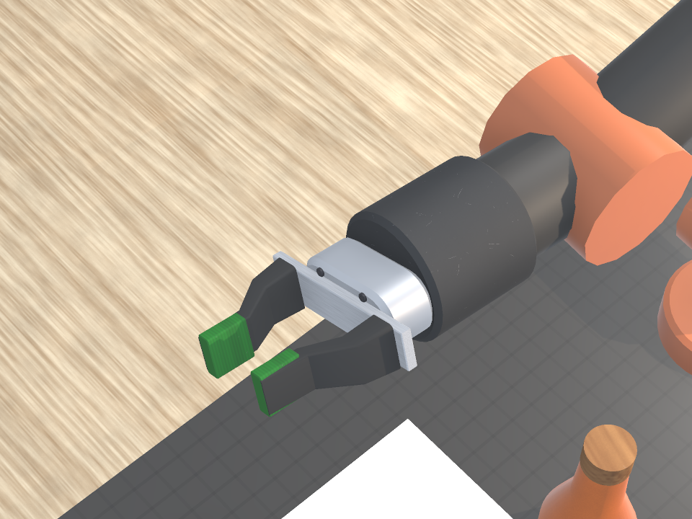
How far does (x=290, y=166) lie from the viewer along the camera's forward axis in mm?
2180

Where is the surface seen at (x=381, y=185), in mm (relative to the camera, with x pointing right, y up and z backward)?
(48, 99, -2163)

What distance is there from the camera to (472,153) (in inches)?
86.51

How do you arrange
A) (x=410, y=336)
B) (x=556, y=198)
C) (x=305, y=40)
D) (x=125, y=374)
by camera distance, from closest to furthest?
(x=410, y=336), (x=556, y=198), (x=125, y=374), (x=305, y=40)

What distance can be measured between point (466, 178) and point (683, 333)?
0.432 m

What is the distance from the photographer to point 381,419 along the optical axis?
3.881 ft

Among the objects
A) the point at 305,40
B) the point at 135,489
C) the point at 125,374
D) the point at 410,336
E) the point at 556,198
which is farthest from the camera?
the point at 305,40

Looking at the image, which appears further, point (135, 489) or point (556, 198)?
point (135, 489)

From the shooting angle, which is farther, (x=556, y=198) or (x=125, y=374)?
(x=125, y=374)

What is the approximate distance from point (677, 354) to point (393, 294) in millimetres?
482

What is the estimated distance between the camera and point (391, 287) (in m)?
0.778

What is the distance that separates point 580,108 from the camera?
0.845 meters

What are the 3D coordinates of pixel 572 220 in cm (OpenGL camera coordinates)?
(11.8, 2.0, -84.1)

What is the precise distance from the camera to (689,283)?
47.78 inches

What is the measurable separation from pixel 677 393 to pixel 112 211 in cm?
109.9

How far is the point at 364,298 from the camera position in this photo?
77.9 centimetres

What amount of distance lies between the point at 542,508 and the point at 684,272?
1.004 feet

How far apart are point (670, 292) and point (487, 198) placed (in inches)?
17.46

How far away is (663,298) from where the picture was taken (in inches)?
47.64

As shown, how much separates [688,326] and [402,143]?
1051 millimetres

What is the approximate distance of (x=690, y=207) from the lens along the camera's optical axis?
1120 millimetres

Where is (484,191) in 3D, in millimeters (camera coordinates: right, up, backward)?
(69, 34, -806)

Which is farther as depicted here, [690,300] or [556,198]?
[690,300]
